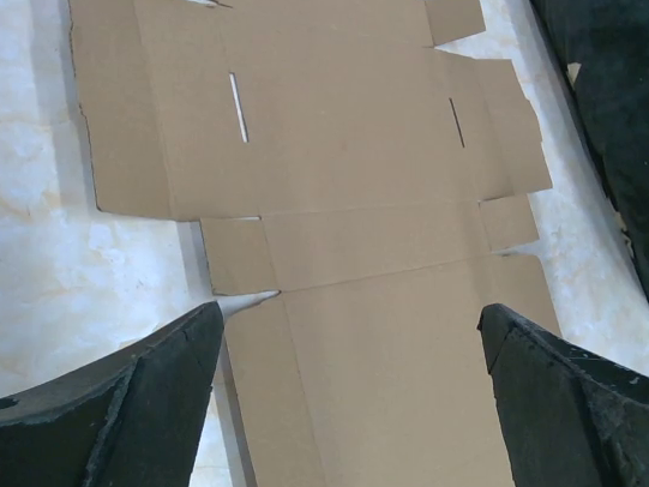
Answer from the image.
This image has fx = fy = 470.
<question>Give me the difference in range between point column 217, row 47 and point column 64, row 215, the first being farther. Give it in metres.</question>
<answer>Approx. 0.086 m</answer>
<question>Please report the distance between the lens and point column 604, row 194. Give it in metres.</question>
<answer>Approx. 0.657 m</answer>
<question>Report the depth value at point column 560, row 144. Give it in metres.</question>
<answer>Approx. 0.627 m</answer>
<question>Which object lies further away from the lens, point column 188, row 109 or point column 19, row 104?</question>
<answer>Point column 188, row 109</answer>
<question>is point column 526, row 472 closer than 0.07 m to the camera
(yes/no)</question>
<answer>No</answer>
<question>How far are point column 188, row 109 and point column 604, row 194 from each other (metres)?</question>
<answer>Approx. 0.591 m</answer>
